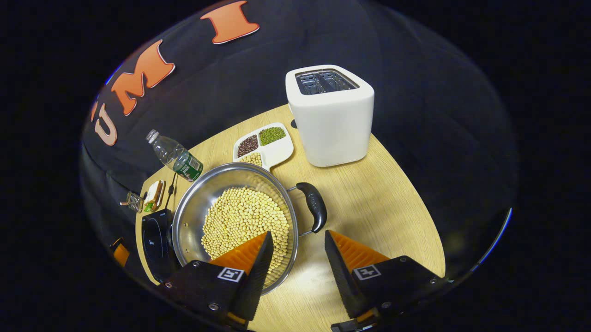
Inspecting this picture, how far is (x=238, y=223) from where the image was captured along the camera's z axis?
257mm

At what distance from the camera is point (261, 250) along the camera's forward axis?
4.39 inches

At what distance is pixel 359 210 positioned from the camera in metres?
0.220

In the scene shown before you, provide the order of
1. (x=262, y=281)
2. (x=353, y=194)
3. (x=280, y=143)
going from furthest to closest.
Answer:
(x=280, y=143), (x=353, y=194), (x=262, y=281)

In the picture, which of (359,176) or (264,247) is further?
(359,176)

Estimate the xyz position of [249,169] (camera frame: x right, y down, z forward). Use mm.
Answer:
(-73, -21, 252)

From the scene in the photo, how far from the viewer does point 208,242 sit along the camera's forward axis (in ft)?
0.831

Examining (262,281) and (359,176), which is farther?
(359,176)

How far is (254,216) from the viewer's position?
256 millimetres

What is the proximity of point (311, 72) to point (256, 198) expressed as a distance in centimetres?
30.4

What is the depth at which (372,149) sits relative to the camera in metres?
0.271

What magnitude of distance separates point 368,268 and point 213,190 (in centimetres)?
31.3

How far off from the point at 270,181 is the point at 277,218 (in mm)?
70

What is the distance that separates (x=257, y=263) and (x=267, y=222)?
0.152m

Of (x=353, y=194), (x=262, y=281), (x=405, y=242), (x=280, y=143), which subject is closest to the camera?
(x=262, y=281)

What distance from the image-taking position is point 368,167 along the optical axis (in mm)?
260

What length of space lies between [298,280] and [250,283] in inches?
6.26

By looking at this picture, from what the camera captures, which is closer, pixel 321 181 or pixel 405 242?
pixel 405 242

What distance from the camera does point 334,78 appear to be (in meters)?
0.225

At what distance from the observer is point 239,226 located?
253 mm

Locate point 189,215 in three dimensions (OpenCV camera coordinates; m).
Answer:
(-0.223, 0.087, 0.267)

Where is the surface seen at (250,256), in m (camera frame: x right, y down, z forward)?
(-0.032, 0.066, 0.101)

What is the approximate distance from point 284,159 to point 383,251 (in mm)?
266
